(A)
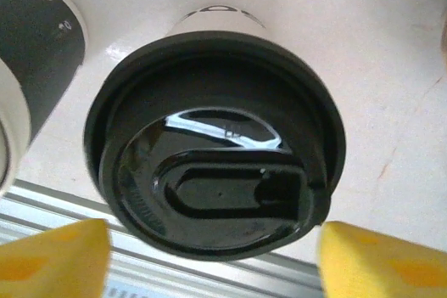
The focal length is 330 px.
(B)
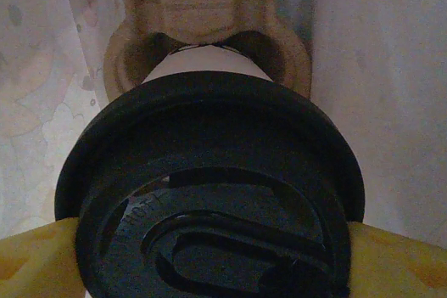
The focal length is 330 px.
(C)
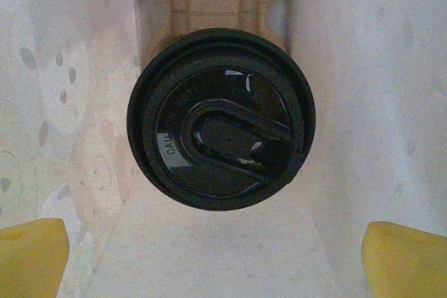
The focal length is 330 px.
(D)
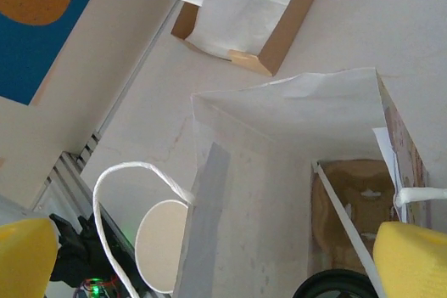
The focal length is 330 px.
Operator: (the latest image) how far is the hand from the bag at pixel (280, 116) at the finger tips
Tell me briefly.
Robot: Estimated at 15.3cm.
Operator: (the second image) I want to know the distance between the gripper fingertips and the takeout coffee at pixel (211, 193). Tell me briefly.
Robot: Close to 2.4cm.
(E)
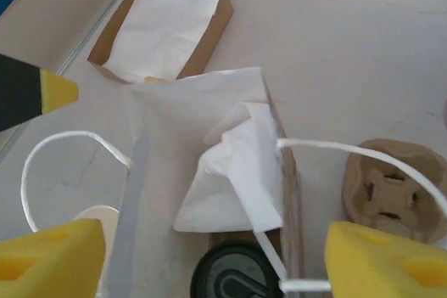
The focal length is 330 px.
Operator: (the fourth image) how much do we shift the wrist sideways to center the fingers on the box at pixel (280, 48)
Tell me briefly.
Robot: 9.8cm right or so.
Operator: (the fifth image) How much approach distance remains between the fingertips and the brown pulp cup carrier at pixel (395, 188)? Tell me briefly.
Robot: The brown pulp cup carrier at pixel (395, 188): 24.2cm.
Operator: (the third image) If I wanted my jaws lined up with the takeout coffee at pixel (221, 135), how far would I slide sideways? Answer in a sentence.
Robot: My estimate is 0.3cm right.
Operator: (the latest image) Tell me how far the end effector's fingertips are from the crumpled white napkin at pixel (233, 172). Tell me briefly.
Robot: About 18.9cm.
